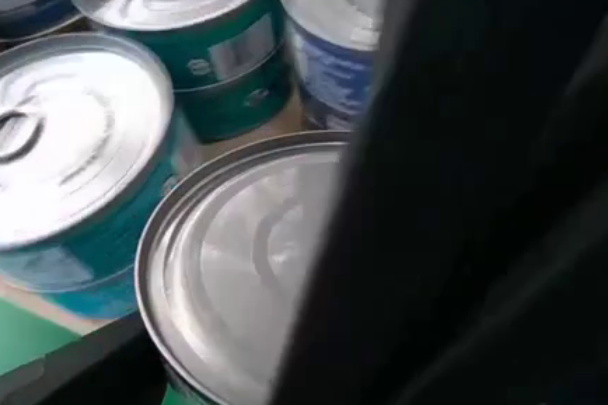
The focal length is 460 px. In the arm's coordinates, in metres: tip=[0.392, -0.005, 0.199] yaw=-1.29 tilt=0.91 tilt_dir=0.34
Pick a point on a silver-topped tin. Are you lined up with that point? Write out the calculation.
Silver-topped tin: pixel (243, 285)
Spot straight below the gripper: (351, 319)
Offset right in the picture: about -0.021 m
Offset up in the picture: about -0.004 m
Picture right, in the arm's axes = (cos(yaw), sin(yaw)) = (cos(-1.29), sin(-1.29)) = (0.277, -0.961)
Picture up, in the arm's axes = (-sin(yaw), cos(yaw)) = (0.961, 0.277)
Move = offset right * picture right + offset up * picture up = -0.021 * (0.277, -0.961) + (-0.004) * (0.961, 0.277) = (-0.010, 0.019) m
New position = tip + move = (0.392, -0.005) + (-0.010, 0.019) = (0.382, 0.014) m
Distance to move = sqrt((-0.010)^2 + 0.019^2) = 0.021 m
Lined up (within 0.02 m)? 0.021 >= 0.02, so no
